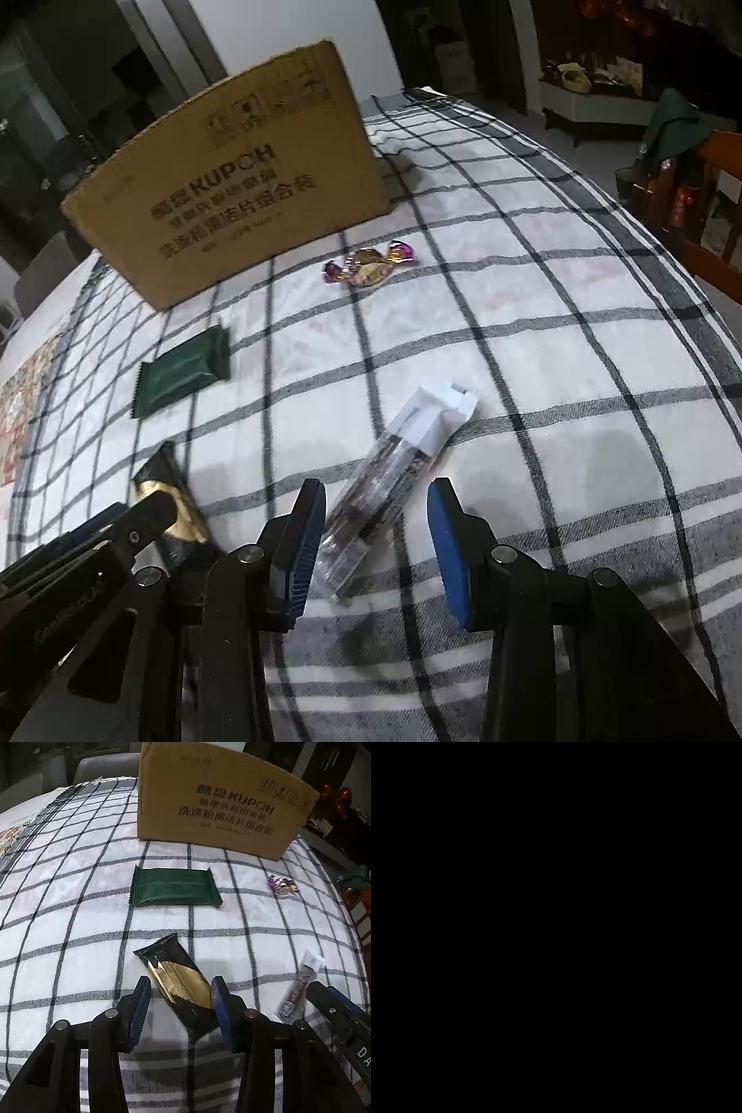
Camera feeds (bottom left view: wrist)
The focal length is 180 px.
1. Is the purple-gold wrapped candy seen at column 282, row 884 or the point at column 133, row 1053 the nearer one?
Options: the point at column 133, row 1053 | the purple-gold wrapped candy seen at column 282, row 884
the point at column 133, row 1053
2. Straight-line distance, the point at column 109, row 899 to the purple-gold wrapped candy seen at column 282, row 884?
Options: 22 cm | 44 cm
22 cm
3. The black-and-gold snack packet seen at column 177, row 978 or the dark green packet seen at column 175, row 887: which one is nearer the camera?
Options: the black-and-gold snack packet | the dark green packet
the black-and-gold snack packet
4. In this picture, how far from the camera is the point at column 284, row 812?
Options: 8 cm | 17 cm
17 cm
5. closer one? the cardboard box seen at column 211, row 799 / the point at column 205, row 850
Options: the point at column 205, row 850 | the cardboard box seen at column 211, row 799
the cardboard box seen at column 211, row 799
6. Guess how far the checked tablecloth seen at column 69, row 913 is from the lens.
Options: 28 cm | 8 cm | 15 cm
15 cm
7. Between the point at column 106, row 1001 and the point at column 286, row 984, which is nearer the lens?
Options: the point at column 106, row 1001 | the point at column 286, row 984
the point at column 106, row 1001
